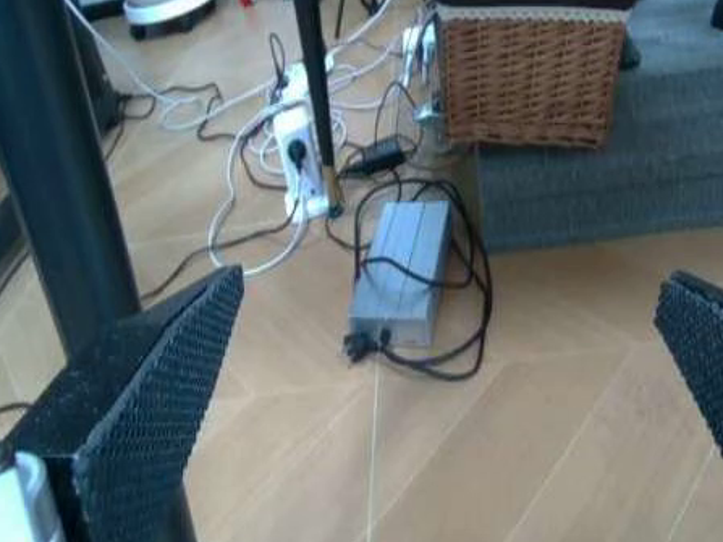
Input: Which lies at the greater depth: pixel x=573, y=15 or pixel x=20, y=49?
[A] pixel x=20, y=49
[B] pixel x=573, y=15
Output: [B] pixel x=573, y=15
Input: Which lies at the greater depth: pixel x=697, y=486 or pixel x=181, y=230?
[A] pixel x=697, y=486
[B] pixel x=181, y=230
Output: [B] pixel x=181, y=230
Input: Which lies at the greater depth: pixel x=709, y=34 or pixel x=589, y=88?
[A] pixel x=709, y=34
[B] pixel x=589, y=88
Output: [A] pixel x=709, y=34
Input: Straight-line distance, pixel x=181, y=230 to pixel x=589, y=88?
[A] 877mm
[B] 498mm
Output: [A] 877mm
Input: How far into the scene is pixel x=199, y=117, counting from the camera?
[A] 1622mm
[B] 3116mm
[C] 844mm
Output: [A] 1622mm
